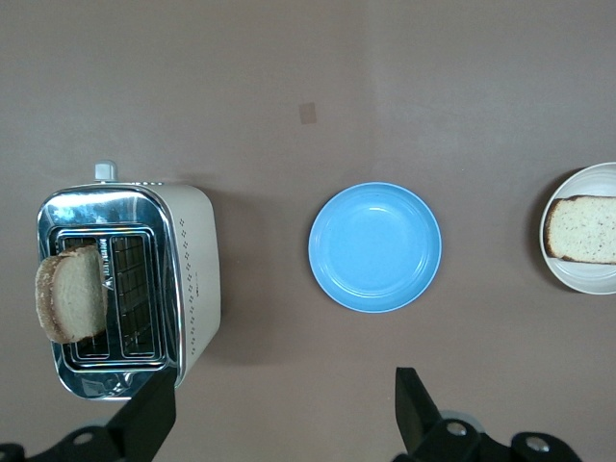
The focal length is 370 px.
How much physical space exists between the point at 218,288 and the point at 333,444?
1.096ft

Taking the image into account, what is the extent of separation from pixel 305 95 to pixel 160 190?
26.2cm

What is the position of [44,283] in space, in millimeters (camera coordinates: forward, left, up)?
(363, 262, -48)

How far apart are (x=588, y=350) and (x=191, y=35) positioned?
795mm

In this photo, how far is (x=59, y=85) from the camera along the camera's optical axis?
1.826 feet

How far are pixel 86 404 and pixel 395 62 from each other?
74.5cm

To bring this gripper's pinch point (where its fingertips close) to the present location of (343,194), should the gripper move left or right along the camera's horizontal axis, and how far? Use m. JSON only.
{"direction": "right", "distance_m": 0.058}

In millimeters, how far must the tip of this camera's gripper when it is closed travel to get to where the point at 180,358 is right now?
306

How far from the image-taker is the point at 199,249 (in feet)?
1.58

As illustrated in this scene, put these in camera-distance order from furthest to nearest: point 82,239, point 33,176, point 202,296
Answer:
point 33,176, point 202,296, point 82,239

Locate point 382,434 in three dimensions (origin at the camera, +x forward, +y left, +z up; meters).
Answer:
(0.627, -0.121, -0.338)

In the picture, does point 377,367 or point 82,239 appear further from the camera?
point 377,367

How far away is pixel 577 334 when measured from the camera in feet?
1.96

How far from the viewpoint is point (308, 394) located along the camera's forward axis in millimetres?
618

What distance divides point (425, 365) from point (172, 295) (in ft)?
1.38

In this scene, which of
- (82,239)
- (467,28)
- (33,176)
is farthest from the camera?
(33,176)

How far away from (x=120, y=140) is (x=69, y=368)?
0.33m

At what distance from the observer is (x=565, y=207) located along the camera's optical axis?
552mm

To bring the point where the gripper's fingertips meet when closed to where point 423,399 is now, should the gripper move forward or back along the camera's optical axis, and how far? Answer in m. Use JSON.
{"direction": "back", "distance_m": 0.043}

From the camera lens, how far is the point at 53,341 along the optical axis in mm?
383

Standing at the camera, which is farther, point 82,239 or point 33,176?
point 33,176

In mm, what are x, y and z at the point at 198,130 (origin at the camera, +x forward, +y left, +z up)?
(564, 170, 159)

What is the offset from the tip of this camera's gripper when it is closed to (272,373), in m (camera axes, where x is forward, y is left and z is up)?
(0.450, 0.053, -0.167)

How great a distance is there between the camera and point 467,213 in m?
0.58

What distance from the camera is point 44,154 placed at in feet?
1.87

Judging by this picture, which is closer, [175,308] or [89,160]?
[175,308]

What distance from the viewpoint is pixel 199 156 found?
56.9 centimetres
